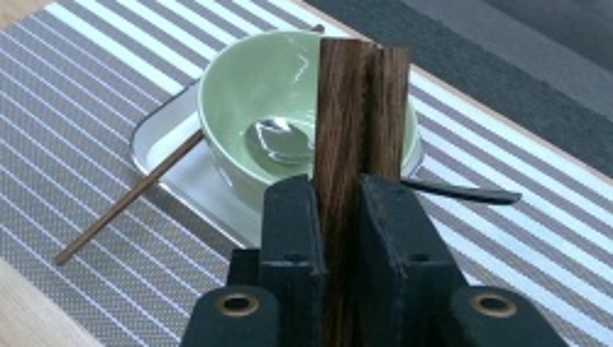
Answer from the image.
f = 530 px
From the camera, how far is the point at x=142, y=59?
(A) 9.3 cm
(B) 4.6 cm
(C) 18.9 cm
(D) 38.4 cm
D
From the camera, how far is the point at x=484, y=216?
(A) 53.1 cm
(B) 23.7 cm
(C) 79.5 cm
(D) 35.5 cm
D
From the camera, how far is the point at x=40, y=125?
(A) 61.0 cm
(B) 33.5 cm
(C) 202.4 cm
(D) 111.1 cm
B
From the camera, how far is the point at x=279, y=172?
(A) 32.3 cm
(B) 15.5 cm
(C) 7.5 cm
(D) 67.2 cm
A
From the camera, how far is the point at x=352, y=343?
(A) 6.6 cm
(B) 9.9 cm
B
